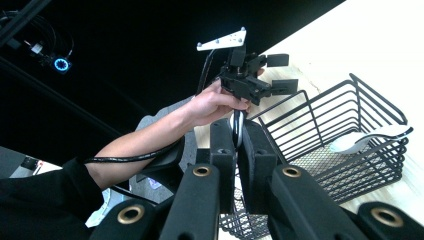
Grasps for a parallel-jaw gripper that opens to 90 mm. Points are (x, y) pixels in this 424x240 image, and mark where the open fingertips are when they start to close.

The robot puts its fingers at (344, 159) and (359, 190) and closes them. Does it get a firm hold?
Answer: Yes

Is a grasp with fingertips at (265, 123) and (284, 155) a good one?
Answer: No

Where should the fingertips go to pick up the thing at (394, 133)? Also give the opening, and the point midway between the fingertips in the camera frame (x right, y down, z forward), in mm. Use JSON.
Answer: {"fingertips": [[297, 95], [322, 126]], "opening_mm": 56, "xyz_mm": [115, -12, 256]}

